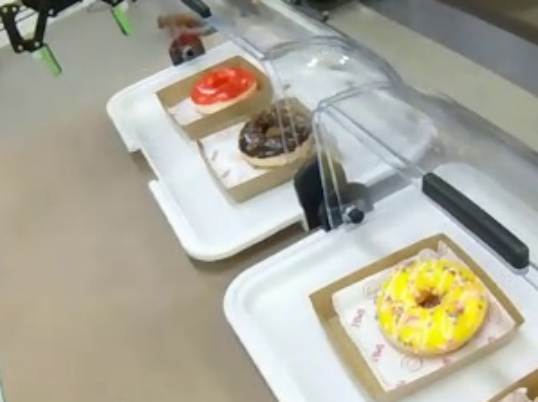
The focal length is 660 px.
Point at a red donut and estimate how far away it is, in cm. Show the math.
Location: (224, 85)
Edge pixels: (194, 100), (253, 73)
Size in pixels = sqrt((253 - 194)^2 + (100 - 73)^2) = 65 px
Real size ≈ 9.1 cm
Depth = focal length * real size / size in pixels = 660 * 9.1 / 65 = 92.4 cm
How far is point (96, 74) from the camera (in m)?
3.02
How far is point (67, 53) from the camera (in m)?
3.31
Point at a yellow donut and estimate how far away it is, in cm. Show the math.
Location: (434, 301)
Edge pixels: (378, 308), (486, 308)
Size in pixels = 486 - 378 = 108 px
Real size ≈ 9.4 cm
Depth = focal length * real size / size in pixels = 660 * 9.4 / 108 = 57.4 cm
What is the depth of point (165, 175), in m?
0.82
